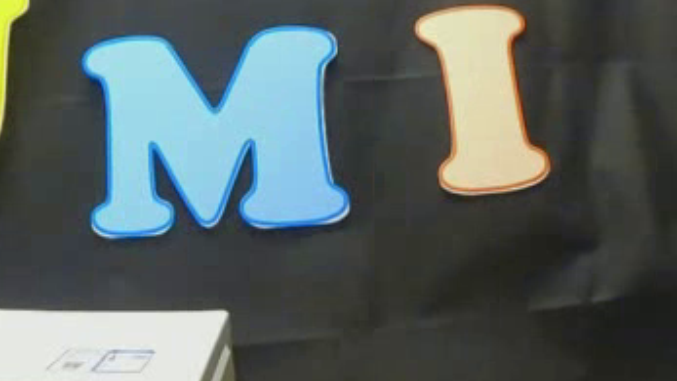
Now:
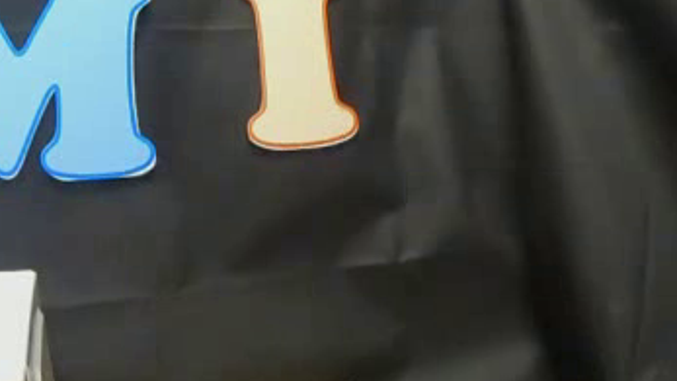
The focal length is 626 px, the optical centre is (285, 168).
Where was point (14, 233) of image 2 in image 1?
[214, 276]
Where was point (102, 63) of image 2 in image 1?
[294, 117]
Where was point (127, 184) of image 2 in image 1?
[322, 230]
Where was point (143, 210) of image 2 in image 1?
[337, 254]
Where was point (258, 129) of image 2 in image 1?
[449, 175]
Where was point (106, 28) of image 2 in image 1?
[296, 83]
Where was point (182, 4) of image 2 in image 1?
[369, 56]
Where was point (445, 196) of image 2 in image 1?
[641, 236]
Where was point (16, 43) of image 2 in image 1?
[212, 101]
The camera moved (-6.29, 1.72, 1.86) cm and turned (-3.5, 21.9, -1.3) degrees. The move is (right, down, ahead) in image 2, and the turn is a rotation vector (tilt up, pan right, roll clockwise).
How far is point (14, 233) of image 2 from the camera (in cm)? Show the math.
Same point in image 1: (214, 276)
Lens distortion: too large to triangulate
Estimated depth ≈ 70.6 cm
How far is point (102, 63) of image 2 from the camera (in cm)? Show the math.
Same point in image 1: (294, 117)
Lens distortion: too large to triangulate
Estimated depth ≈ 75.5 cm
